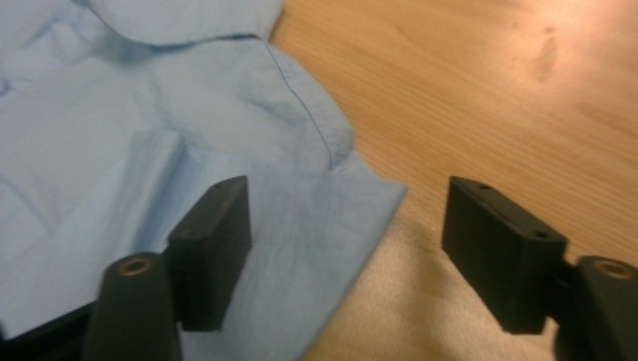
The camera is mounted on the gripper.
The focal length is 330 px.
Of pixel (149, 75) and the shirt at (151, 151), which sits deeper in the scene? Pixel (149, 75).
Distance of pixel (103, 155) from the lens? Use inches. 5.2 inches, roughly.
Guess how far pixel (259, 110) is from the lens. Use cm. Maybe 14.1 centimetres.
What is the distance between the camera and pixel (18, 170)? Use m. I'd say 0.134 metres.
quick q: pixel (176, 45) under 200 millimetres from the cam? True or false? true
